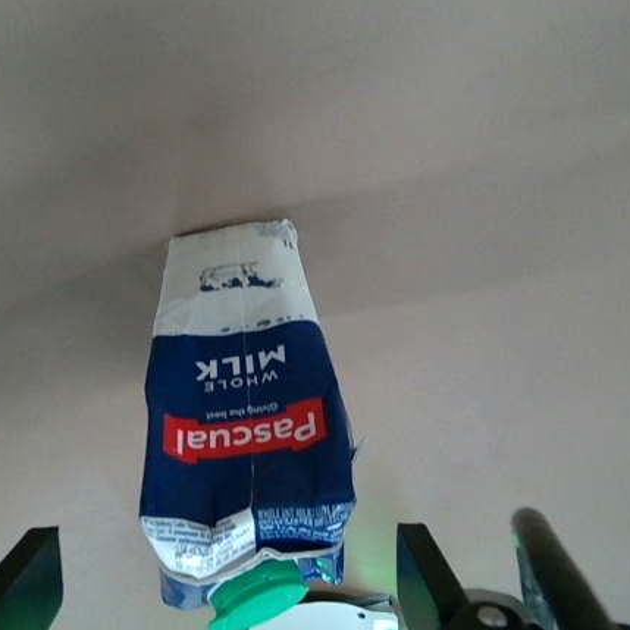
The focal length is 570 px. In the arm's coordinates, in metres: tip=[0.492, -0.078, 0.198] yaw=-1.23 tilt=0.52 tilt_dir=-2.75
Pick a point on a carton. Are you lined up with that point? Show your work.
Carton: at (245, 444)
Where the gripper would land: (229, 498)
Offset right in the image ≈ 0.005 m
Offset up in the image ≈ 0.003 m
Image right, in the arm's axes = (cos(yaw), sin(yaw)) = (cos(-1.23), sin(-1.23)) = (0.334, -0.942)
Image up, in the arm's axes = (-sin(yaw), cos(yaw)) = (0.942, 0.334)
Move = offset right * image right + offset up * image up = 0.005 * (0.334, -0.942) + 0.003 * (0.942, 0.334) = (0.004, -0.004) m
Goal = tip + move = (0.492, -0.078) + (0.004, -0.004) = (0.496, -0.082) m
Length of the move = sqrt(0.004^2 + (-0.004)^2) = 0.006 m
Lined up (within 0.02 m)? 0.006 < 0.02, so yes
